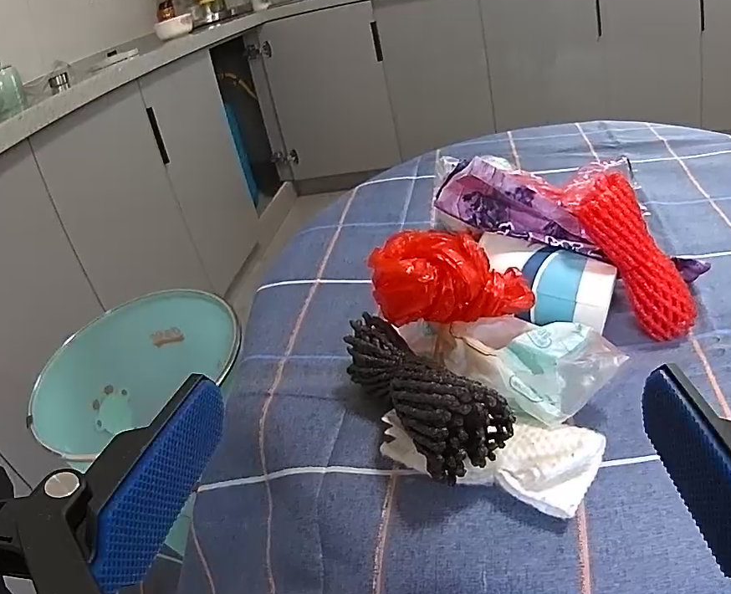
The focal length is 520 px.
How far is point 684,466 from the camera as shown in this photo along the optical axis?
8.2cm

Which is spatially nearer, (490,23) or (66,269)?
(66,269)

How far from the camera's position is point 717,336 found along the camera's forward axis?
0.276 meters

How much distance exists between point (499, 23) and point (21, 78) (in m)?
1.642

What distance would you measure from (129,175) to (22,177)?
32.7 cm

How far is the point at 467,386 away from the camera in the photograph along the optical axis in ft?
0.693

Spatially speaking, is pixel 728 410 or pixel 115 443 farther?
pixel 728 410

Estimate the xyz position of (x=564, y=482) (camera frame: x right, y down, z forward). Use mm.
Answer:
(88, 88, 214)

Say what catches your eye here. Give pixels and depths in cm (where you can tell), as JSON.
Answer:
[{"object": "white crumpled paper", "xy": [551, 462], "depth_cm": 21.3}, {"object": "red plastic bag", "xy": [442, 279], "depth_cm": 26.2}, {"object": "clear wrapper", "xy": [560, 365]}, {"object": "red foam sleeve", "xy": [635, 256], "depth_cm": 27.6}, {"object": "black foam net", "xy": [434, 403]}, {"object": "blue-and-white cup", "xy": [567, 289], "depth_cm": 28.8}]

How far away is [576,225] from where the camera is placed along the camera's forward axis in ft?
0.981

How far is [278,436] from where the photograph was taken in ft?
0.981

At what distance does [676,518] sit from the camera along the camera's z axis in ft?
0.623

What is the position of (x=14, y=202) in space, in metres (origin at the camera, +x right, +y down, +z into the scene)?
(-0.620, -0.139, 0.743)

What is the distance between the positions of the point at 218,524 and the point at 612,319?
29.7 cm

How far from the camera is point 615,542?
0.630ft

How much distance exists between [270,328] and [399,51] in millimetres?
1623

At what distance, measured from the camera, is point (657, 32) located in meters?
1.481
